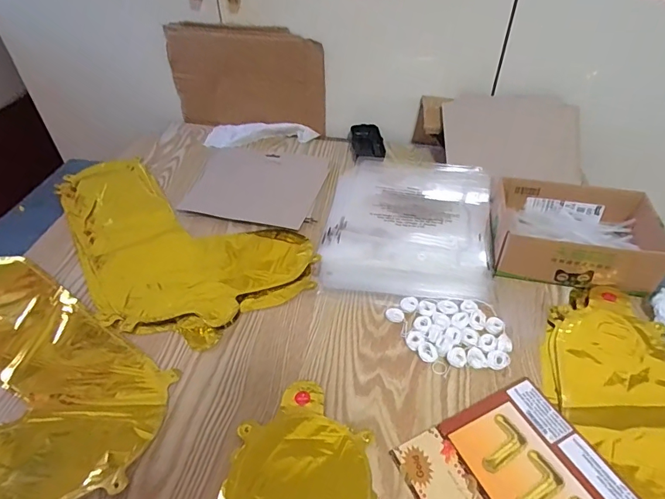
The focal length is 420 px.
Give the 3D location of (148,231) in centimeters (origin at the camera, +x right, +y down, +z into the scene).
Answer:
(-26.3, -2.5, 60.5)

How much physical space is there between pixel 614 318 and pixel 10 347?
0.662 meters

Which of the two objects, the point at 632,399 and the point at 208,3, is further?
the point at 208,3

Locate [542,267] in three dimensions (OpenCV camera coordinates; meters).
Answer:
(0.252, 0.022, 0.510)

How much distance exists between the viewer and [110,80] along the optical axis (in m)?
1.301

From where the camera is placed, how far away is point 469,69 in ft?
2.380

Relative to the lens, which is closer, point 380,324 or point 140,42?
point 380,324

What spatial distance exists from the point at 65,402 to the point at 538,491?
43.5 centimetres

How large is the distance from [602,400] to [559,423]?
0.053m

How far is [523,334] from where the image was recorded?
1.551 feet

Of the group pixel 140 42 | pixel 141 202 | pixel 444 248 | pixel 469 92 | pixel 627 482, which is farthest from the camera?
pixel 140 42

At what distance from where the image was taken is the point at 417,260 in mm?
546

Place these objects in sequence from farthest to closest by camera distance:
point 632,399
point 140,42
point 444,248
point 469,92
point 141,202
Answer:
point 140,42 → point 469,92 → point 141,202 → point 444,248 → point 632,399

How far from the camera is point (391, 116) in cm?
79.2

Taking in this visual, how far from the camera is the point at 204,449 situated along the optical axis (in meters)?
0.381

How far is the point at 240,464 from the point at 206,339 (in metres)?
0.144

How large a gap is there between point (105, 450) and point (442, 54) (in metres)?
0.727

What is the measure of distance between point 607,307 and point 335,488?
0.364 m

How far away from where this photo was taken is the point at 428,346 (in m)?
0.450

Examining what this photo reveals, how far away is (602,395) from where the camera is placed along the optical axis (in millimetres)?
414

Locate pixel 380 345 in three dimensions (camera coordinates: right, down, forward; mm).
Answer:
(53, 106, 465)

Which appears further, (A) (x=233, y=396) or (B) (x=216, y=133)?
(B) (x=216, y=133)

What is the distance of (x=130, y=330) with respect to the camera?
0.478 m
